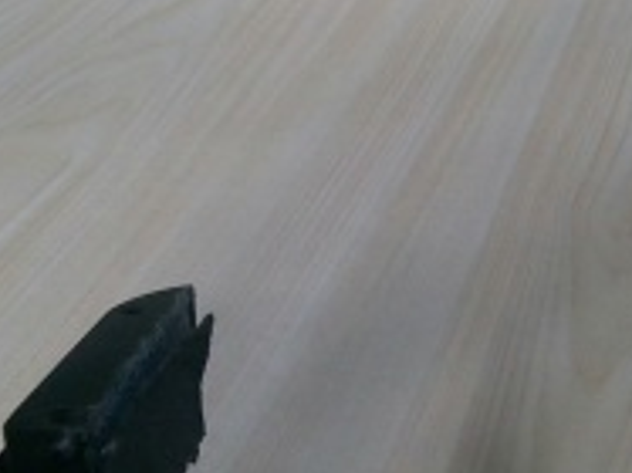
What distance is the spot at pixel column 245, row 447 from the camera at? 15.9 cm
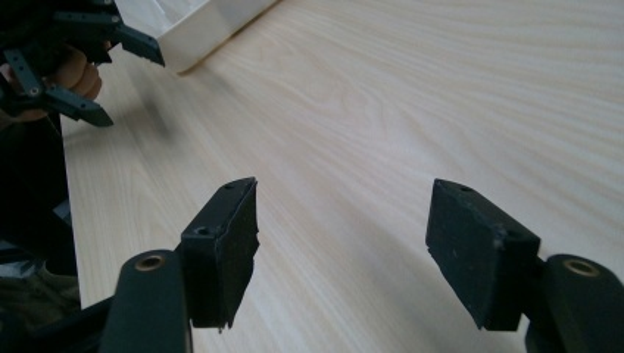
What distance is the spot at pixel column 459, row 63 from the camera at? 21.9 cm
